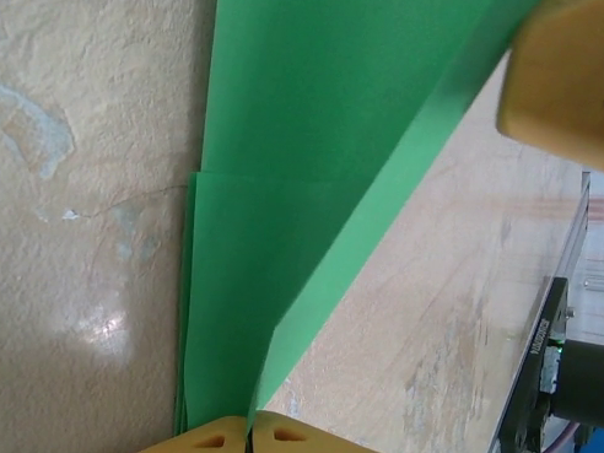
wrist cam: the green paper located at 349,70 above or below the jaws' center line, how far
A. down by 7 centimeters
B. up by 7 centimeters
B. up by 7 centimeters
Sideways distance, fingertips to the green paper located at 349,70? (Unit: centimeters) A rough figure will do.
right by 2 centimeters
Tell me the distance between the camera and the green paper located at 349,70.
A. 8 centimeters
B. 5 centimeters
C. 3 centimeters
A. 8 centimeters
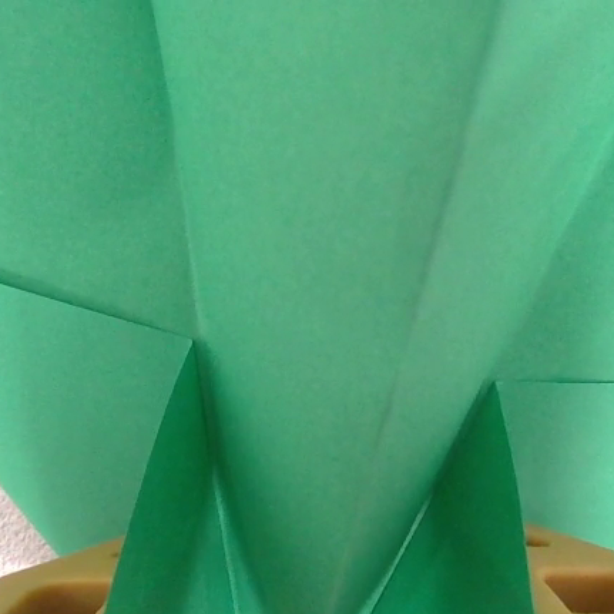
Sideways distance, fingertips to the green paper located at 609,456?
A. right by 4 centimeters
B. left by 4 centimeters
A. right by 4 centimeters
Tell me the distance between the camera and the green paper located at 609,456.
A. 9 centimeters
B. 5 centimeters
C. 15 centimeters
D. 3 centimeters
A. 9 centimeters
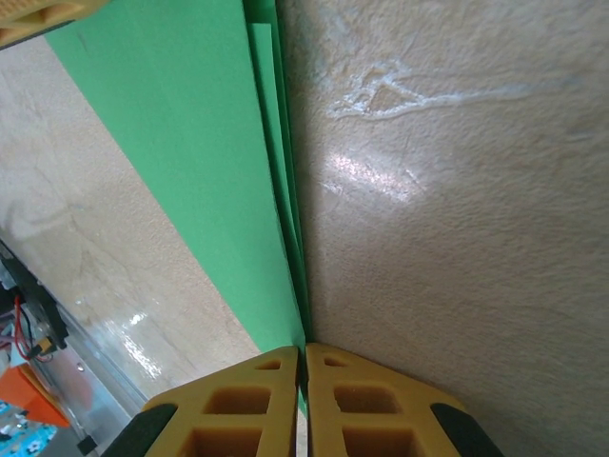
Sideways distance, fingertips to the green paper located at 162,69?
A. right by 3 centimeters
B. left by 3 centimeters
B. left by 3 centimeters
Tell me the distance between the camera and the green paper located at 162,69.
A. 13 centimeters
B. 8 centimeters
B. 8 centimeters
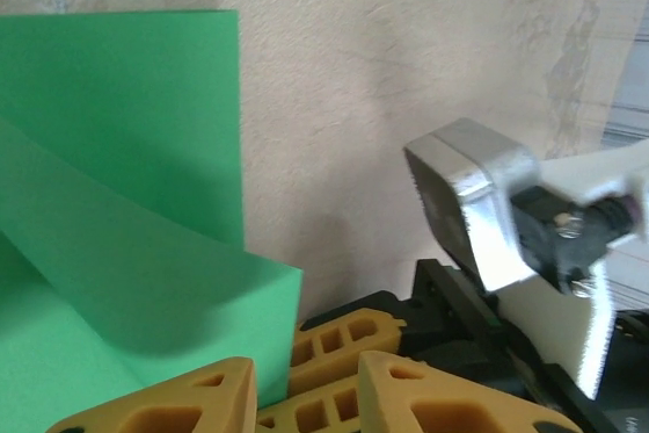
Sideways distance, fingertips to the green sheet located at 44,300?
A. left by 6 centimeters
B. right by 6 centimeters
A. left by 6 centimeters
Tell me the distance between the camera and the green sheet.
A. 3 centimeters
B. 10 centimeters
C. 6 centimeters
D. 4 centimeters
B. 10 centimeters
